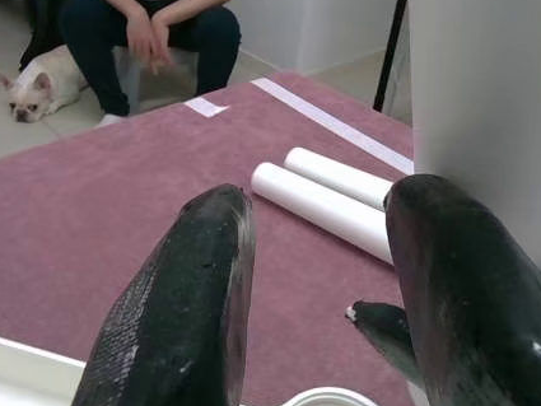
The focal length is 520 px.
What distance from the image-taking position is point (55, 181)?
0.450 metres

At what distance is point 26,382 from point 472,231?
0.275m

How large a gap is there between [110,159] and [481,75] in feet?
1.421

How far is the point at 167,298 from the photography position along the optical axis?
0.205 ft

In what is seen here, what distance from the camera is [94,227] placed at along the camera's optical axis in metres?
0.412

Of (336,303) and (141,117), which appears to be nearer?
(336,303)

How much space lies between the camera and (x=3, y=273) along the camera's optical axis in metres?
0.368

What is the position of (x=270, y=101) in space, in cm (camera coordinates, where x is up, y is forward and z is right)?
(12.0, 60.2, 0.0)

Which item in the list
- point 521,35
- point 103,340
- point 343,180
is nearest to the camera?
point 103,340

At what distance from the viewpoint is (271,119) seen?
1.872ft

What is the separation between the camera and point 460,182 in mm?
108

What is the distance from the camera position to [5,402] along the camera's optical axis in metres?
0.280

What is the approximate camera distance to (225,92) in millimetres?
608

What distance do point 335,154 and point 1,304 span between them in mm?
321

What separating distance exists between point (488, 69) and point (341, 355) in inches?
10.71

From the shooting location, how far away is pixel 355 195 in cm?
43.4

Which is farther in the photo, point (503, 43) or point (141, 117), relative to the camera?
point (141, 117)

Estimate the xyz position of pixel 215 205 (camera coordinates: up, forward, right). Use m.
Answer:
(0.000, 0.081, -0.009)

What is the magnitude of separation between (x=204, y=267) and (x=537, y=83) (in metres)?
0.068

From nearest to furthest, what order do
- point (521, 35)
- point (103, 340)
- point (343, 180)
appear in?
1. point (103, 340)
2. point (521, 35)
3. point (343, 180)

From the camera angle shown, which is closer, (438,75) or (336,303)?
(438,75)

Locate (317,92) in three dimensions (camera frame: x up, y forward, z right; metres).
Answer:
(0.137, 0.627, 0.058)

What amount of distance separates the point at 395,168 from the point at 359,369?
0.782 ft
